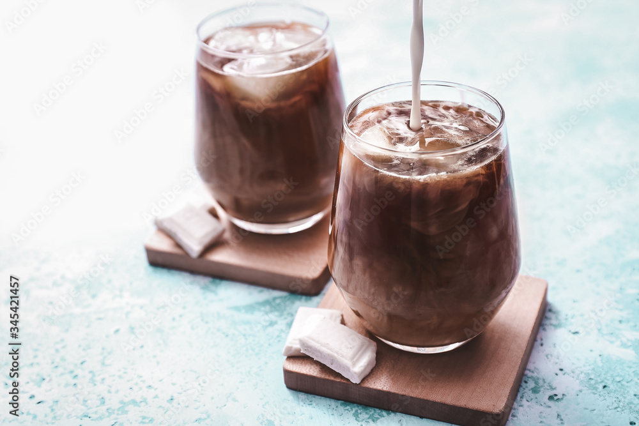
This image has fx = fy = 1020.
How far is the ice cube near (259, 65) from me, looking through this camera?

About 53.8 cm.

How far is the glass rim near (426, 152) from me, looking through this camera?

About 43.0 cm.

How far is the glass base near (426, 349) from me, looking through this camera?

About 48.8 cm.

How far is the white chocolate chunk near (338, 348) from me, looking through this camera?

About 47.9 cm.

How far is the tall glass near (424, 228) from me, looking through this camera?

About 44.2 cm.

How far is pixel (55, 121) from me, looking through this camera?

About 75.2 cm.

